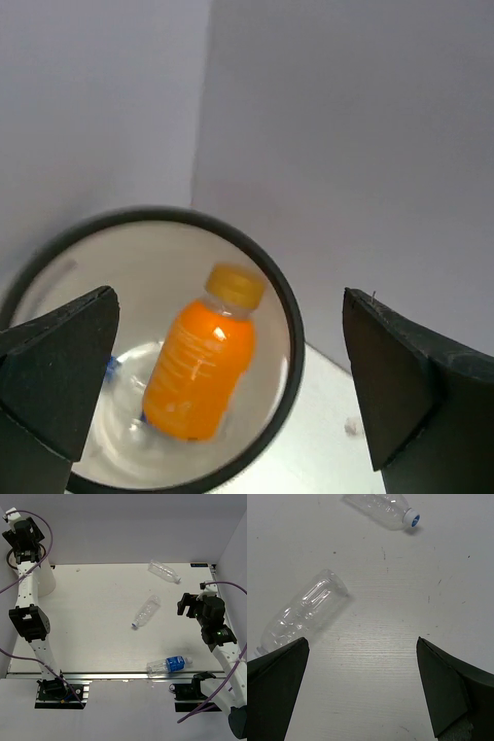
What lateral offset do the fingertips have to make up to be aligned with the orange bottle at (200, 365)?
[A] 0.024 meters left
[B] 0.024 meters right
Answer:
A
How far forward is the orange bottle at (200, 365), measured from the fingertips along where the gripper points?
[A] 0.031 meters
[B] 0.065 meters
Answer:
A
